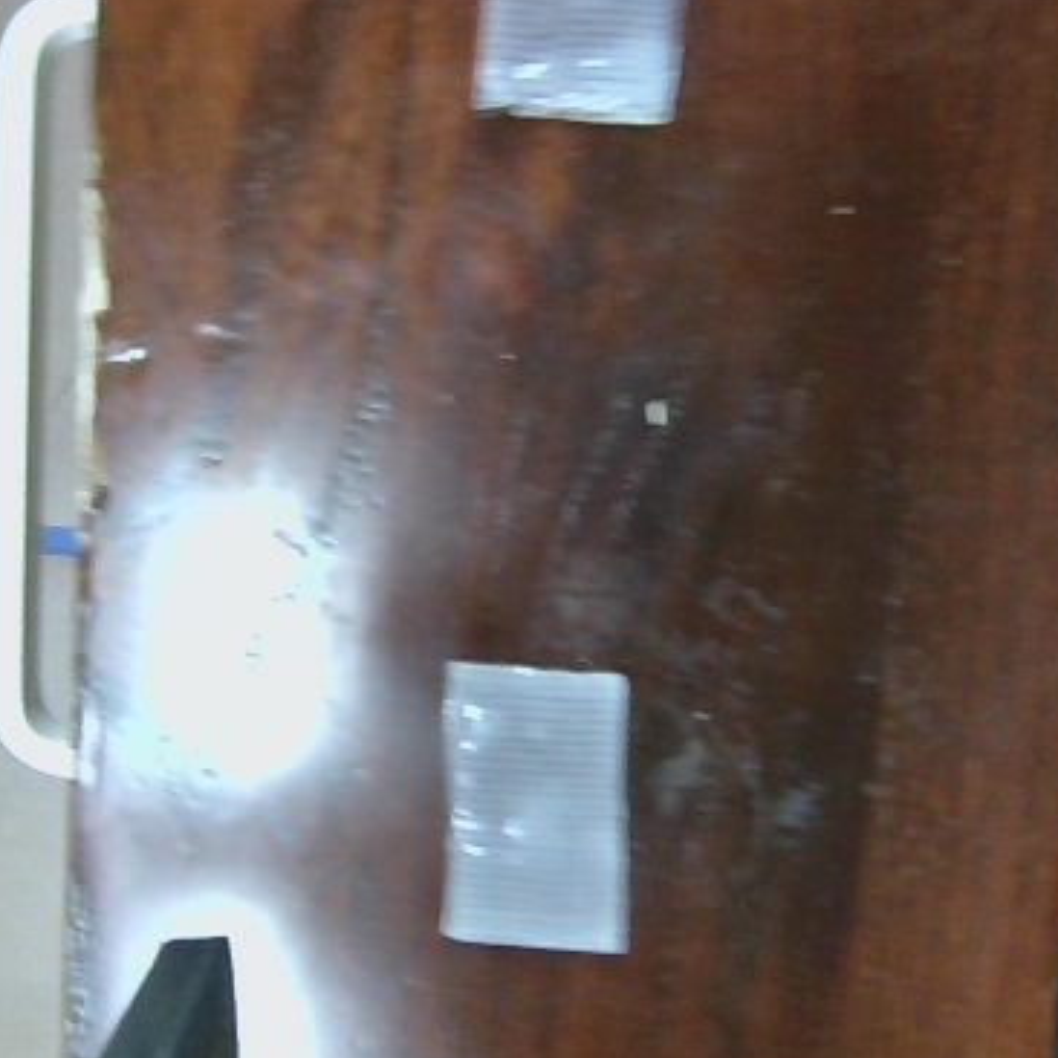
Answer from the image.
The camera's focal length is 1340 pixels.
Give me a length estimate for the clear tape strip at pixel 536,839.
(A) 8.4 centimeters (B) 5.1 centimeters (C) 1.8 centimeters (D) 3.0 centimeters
B
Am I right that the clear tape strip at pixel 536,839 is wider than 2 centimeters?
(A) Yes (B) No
A
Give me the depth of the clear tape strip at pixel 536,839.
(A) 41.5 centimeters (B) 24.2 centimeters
B
